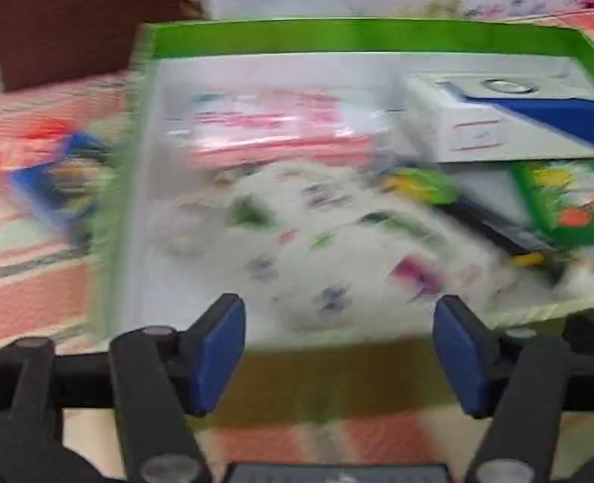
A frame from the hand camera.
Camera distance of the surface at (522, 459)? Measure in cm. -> 6.5 cm
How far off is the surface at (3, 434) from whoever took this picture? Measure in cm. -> 6.8 cm
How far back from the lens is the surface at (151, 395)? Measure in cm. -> 8.4 cm
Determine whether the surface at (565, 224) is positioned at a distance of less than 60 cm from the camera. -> Yes
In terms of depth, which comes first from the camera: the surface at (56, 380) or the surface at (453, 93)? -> The surface at (56, 380)
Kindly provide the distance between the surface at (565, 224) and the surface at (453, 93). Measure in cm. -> 9.4 cm
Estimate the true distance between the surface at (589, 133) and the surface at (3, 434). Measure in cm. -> 32.1 cm
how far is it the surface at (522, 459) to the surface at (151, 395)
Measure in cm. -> 5.4 cm
